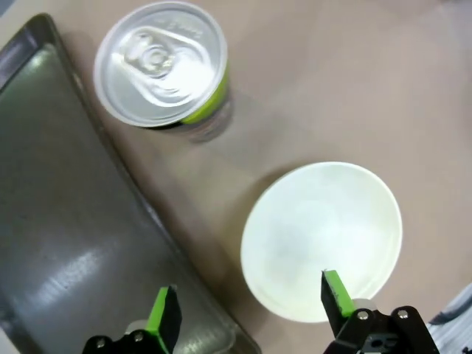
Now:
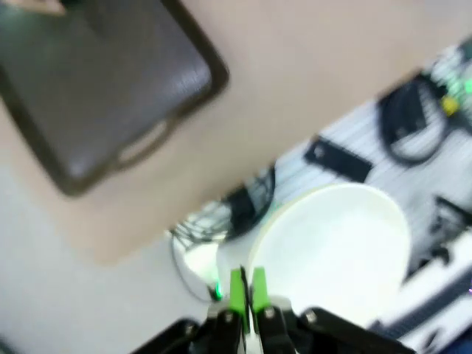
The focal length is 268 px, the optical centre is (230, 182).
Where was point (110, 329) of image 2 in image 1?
out of view
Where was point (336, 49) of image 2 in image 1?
[396, 289]
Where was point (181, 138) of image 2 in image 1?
out of view
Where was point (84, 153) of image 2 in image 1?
out of view
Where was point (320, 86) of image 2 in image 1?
hidden
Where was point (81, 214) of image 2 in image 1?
out of view
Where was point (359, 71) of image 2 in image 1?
[416, 301]
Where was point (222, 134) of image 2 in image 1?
out of view
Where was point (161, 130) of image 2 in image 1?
out of view
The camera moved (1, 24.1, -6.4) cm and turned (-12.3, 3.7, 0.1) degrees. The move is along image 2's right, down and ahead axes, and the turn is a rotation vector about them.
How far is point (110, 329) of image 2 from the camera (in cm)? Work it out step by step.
In image 1: out of view, so can't triangulate
Depth by eye ≈ 60.9 cm
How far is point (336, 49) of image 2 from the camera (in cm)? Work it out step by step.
In image 1: (396, 289)
Lens distortion: too large to triangulate
Depth by eye ≈ 31.8 cm
